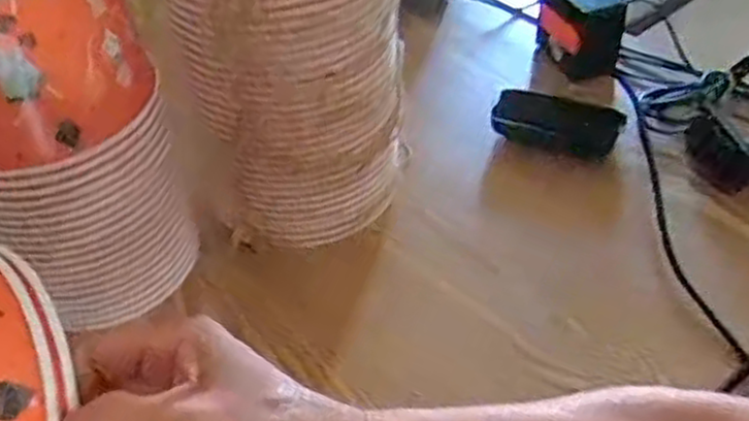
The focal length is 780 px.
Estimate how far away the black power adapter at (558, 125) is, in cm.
69.0
